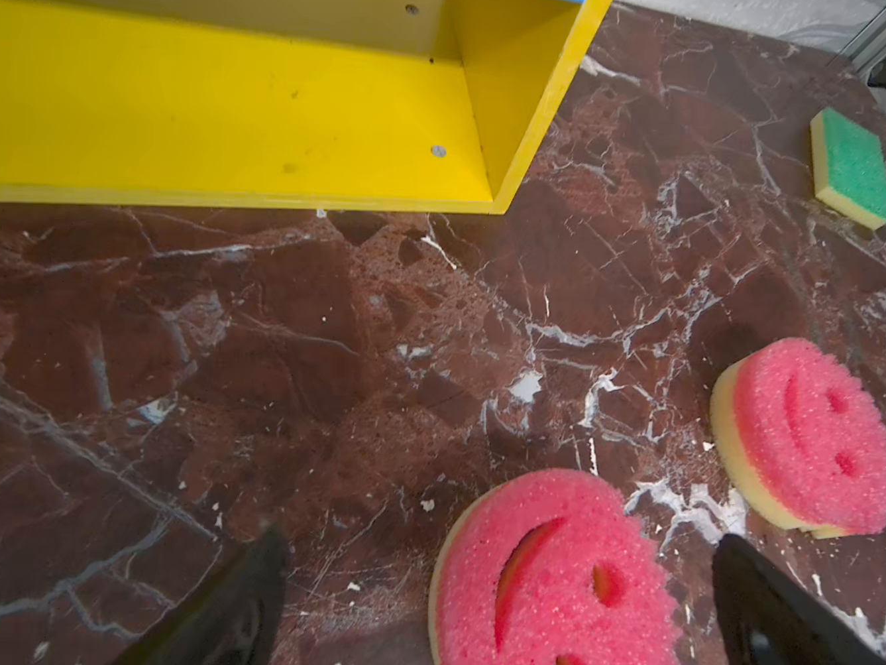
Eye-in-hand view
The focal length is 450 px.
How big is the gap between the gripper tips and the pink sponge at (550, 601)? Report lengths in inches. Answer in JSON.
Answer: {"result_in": 3.9}
